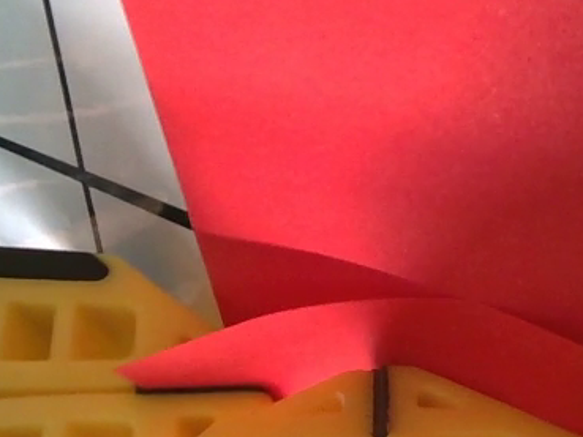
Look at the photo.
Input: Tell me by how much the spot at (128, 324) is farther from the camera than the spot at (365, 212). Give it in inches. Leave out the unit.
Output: 1.3
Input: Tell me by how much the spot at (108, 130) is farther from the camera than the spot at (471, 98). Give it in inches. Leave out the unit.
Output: 3.0
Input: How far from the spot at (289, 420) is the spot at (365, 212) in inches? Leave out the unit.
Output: 1.1
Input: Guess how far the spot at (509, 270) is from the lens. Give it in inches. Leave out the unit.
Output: 2.8
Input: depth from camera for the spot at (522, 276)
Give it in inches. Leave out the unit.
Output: 2.8
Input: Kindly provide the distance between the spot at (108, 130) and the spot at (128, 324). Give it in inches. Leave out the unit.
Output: 1.8
